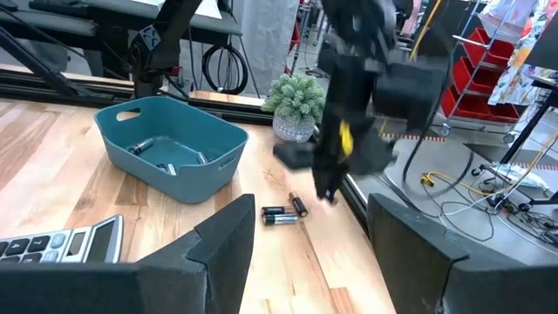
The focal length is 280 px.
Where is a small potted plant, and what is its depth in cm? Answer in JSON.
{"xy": [295, 103], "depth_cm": 56.4}
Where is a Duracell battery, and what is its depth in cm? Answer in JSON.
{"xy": [299, 206], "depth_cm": 44.3}
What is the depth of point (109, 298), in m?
0.04
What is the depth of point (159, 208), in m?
0.39
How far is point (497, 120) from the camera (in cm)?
356.9
